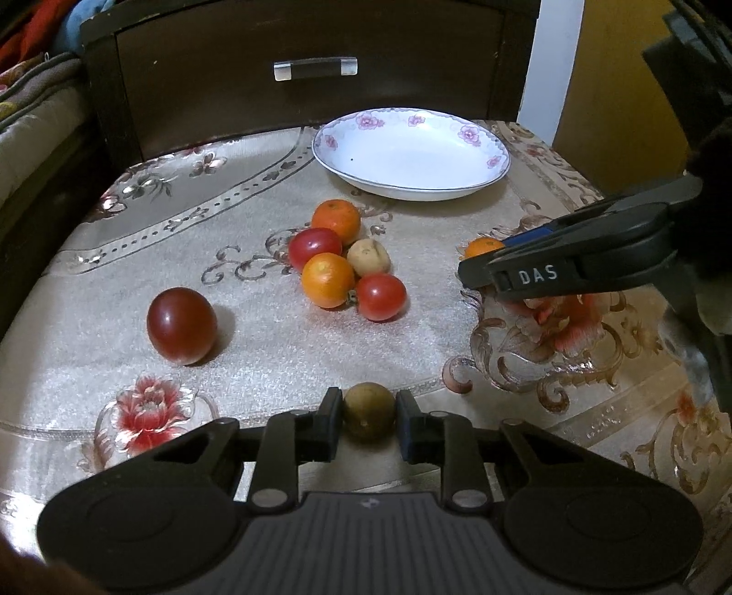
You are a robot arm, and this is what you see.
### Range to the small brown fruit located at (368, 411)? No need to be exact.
0.14 m.

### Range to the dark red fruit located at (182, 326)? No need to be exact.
0.16 m.

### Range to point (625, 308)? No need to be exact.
0.20 m.

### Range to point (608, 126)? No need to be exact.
0.60 m.

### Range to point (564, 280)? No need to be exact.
0.13 m.

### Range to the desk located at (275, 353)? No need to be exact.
0.19 m.

